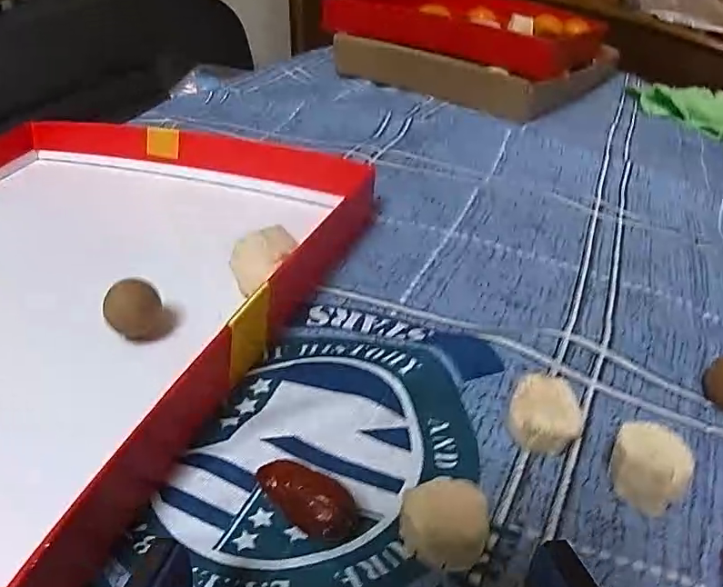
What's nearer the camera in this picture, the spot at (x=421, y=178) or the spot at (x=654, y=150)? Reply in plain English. The spot at (x=421, y=178) is nearer.
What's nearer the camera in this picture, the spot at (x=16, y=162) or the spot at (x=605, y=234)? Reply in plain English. The spot at (x=605, y=234) is nearer.
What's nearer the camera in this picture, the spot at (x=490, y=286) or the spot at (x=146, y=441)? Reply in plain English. The spot at (x=146, y=441) is nearer.
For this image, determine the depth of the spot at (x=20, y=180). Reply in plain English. Looks like 32.1 cm.
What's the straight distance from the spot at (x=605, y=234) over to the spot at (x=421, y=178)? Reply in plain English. Close to 11.1 cm.
